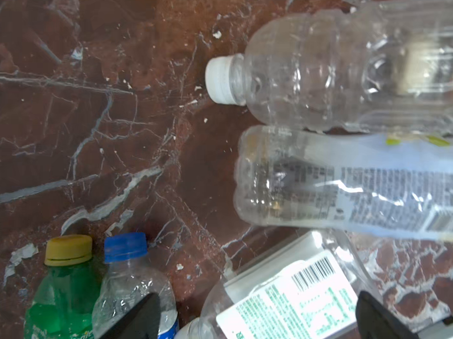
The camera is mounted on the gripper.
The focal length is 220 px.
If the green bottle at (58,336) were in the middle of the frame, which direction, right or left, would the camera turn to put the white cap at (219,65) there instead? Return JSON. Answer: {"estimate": "right"}
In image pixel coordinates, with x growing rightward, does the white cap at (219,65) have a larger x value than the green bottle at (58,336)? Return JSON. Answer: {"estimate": "yes"}
